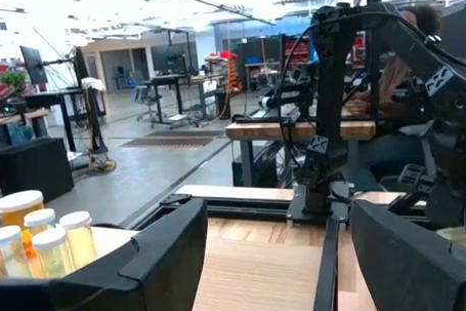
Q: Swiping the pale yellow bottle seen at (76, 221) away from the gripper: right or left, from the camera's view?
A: left
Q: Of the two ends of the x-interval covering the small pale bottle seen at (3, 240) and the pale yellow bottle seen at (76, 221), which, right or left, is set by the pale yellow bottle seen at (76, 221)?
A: right
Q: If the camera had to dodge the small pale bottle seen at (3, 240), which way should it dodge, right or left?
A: right
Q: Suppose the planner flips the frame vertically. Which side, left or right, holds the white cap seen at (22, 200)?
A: left
